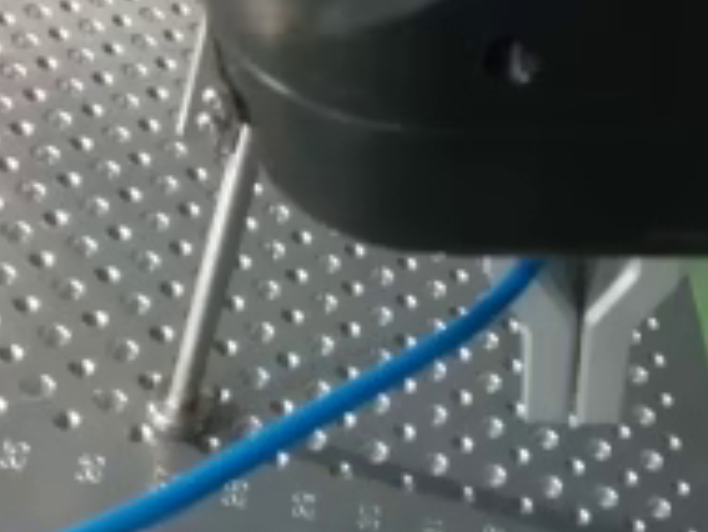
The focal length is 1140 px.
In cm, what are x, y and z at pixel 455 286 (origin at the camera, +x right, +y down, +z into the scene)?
(3.7, 0.8, 42.0)

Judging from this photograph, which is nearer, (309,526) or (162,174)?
(309,526)

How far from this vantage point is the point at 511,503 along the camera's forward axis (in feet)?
1.162

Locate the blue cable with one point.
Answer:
[110, 530]

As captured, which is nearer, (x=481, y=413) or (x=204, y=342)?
(x=204, y=342)

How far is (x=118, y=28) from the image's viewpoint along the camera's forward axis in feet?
1.553

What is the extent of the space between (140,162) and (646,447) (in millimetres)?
208

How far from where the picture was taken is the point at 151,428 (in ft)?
1.115

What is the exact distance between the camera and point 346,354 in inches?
15.00

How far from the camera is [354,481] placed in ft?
1.132

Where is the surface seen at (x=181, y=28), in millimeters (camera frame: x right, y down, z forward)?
(-70, -97, 487)

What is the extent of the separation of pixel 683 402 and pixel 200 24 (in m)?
0.252

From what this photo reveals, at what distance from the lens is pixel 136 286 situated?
37.8 centimetres

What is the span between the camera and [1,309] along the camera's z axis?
357 millimetres

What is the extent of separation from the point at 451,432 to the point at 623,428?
6.7cm

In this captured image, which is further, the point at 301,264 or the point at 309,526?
the point at 301,264

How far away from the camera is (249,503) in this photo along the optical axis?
1.081 feet

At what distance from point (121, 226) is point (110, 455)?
9.4 cm
